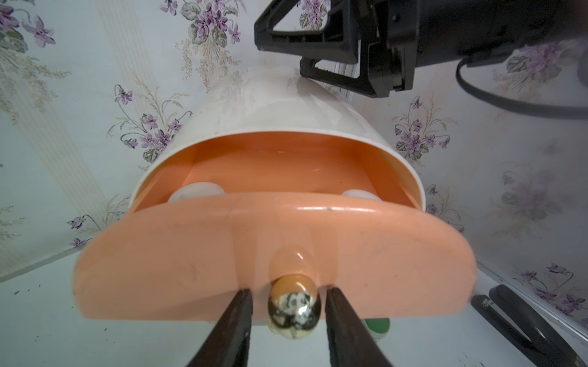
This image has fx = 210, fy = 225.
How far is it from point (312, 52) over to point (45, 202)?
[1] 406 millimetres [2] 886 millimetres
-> [1]
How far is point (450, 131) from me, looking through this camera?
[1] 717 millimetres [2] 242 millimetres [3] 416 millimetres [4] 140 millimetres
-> [3]
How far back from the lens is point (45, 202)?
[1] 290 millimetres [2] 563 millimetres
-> [1]
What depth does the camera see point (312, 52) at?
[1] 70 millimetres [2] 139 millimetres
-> [2]
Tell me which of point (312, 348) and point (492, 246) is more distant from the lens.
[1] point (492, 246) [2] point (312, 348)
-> [1]
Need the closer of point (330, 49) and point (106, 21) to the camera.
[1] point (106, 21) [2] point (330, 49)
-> [2]
